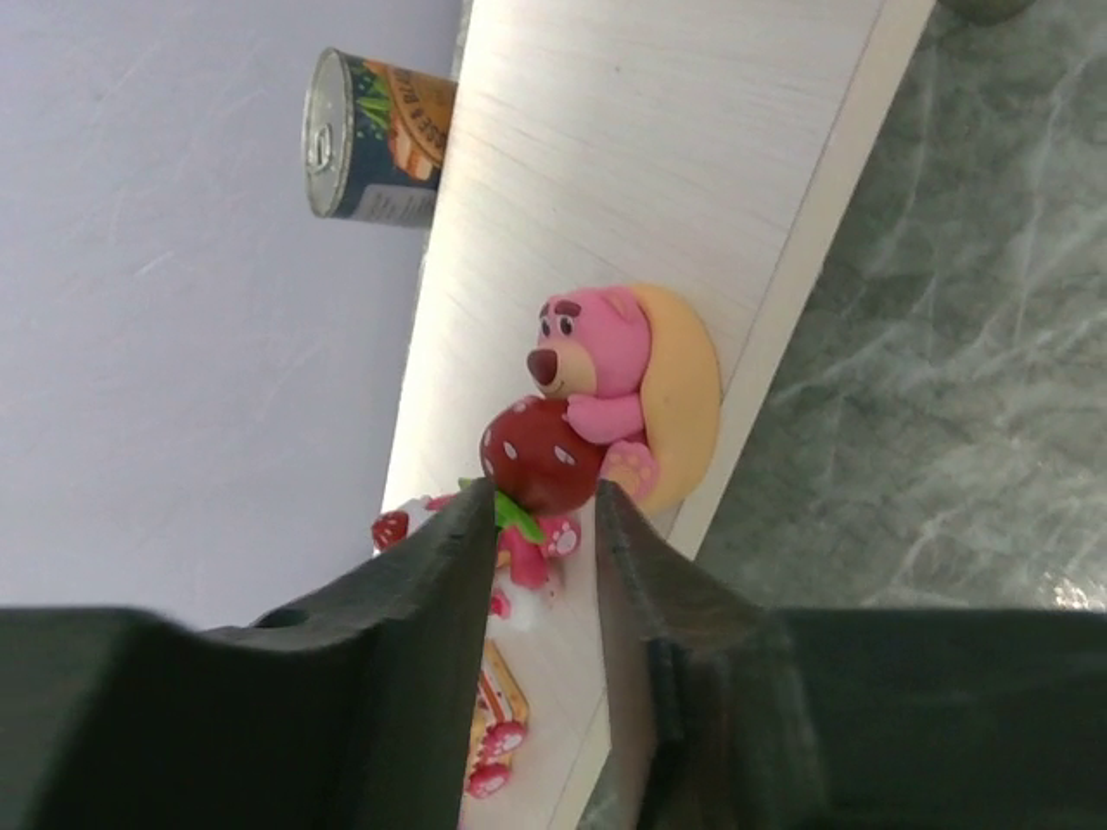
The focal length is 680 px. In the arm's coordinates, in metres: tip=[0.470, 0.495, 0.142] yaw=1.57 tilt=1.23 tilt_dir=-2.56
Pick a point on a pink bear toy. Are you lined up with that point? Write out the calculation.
Pink bear toy: at (597, 372)
Where the gripper would land if it went straight down: (862, 477)
Error right in the image ≈ -0.008 m
Error up in the image ≈ 0.029 m
Image right, in the arm's axes = (cos(yaw), sin(yaw)) = (cos(1.57), sin(1.57)) = (0.001, 1.000)
Image up, in the arm's axes = (-sin(yaw), cos(yaw)) = (-1.000, 0.001)
Move = error right × image right + error up × image up = -0.008 × (0.001, 1.000) + 0.029 × (-1.000, 0.001) = (-0.029, -0.008) m
New position = tip + move = (0.470, 0.495) + (-0.029, -0.008) = (0.441, 0.487) m
Length of the move = √((-0.029)² + (-0.008)²) = 0.030 m
Lined up (within 0.02 m)? 0.030 ≥ 0.02, so no
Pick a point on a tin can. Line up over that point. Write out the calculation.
Tin can: at (379, 139)
Where the gripper would land if it went straight down: (862, 477)
Error right in the image ≈ -0.160 m
Error up in the image ≈ 0.141 m
Image right, in the arm's axes = (cos(yaw), sin(yaw)) = (cos(1.57), sin(1.57)) = (0.001, 1.000)
Image up, in the arm's axes = (-sin(yaw), cos(yaw)) = (-1.000, 0.001)
Move = error right × image right + error up × image up = -0.160 × (0.001, 1.000) + 0.141 × (-1.000, 0.001) = (-0.141, -0.160) m
New position = tip + move = (0.470, 0.495) + (-0.141, -0.160) = (0.329, 0.335) m
Length of the move = √((-0.141)² + (-0.160)²) = 0.213 m
Lined up before the move (within 0.02 m)? 0.213 ≥ 0.02, so no
